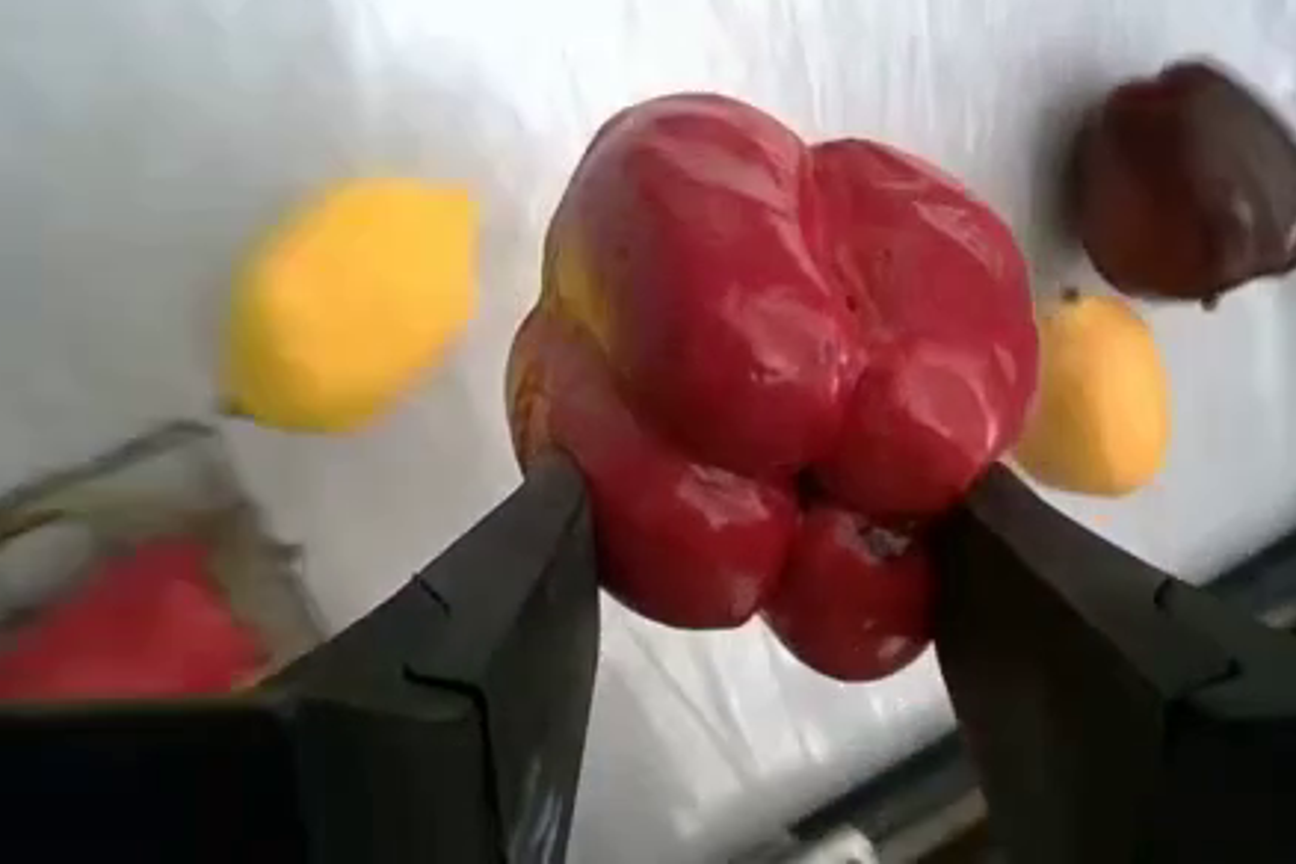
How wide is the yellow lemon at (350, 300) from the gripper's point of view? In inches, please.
Somewhere near 2.2 in.
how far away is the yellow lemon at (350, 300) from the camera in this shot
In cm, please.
Roughly 22.0 cm from the viewpoint.
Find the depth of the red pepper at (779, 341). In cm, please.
Around 9.4 cm.
